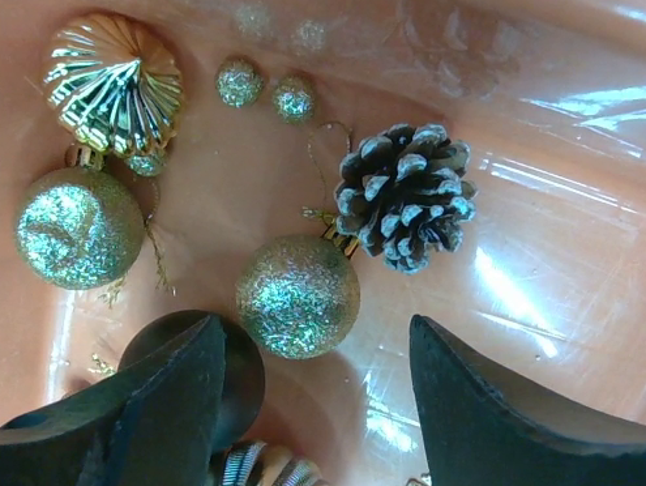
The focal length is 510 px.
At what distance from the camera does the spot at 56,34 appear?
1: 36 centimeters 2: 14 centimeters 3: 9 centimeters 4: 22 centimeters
2: 14 centimeters

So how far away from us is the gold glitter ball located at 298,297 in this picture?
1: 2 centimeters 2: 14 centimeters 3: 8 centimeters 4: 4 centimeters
2: 14 centimeters

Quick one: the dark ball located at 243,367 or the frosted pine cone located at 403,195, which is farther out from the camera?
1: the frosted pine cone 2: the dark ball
2: the dark ball

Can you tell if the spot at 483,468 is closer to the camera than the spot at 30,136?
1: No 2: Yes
2: Yes

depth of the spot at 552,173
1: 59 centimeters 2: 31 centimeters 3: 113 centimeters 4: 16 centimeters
4: 16 centimeters

